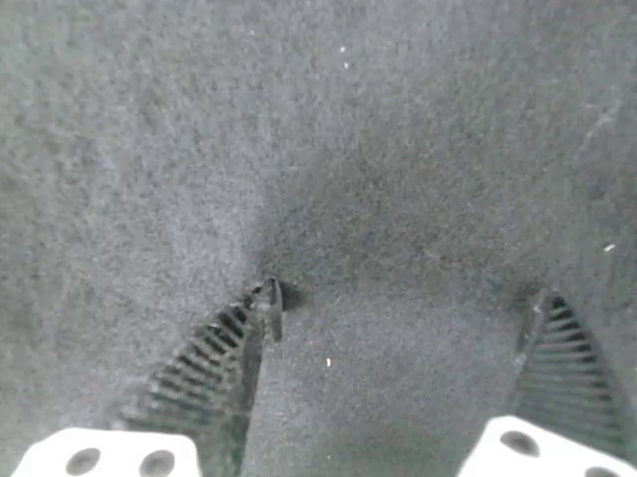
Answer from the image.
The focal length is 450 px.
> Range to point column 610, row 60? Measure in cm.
Its depth is about 10.0 cm.
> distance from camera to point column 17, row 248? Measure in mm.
114 mm.
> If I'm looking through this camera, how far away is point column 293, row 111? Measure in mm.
Depth: 103 mm.
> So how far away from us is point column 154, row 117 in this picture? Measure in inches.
The camera is 4.0 in from point column 154, row 117.
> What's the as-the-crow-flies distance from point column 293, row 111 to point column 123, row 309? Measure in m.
About 0.069 m apart.
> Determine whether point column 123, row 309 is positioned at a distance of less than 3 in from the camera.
Nope.
